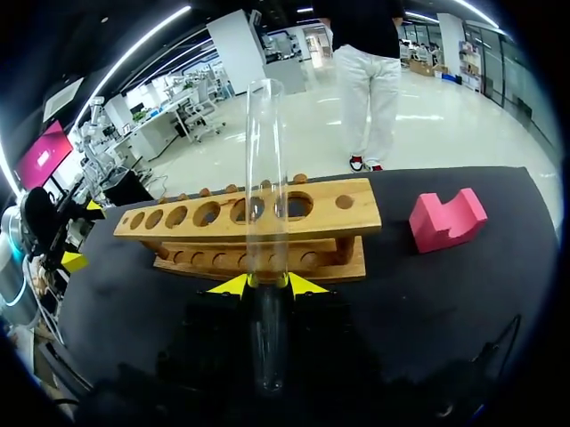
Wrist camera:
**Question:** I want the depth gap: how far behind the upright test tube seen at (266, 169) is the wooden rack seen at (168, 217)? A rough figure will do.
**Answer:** Roughly 29 mm.

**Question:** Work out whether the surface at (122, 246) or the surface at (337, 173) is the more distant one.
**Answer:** The surface at (337, 173).

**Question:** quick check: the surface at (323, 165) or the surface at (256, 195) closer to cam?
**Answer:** The surface at (256, 195).

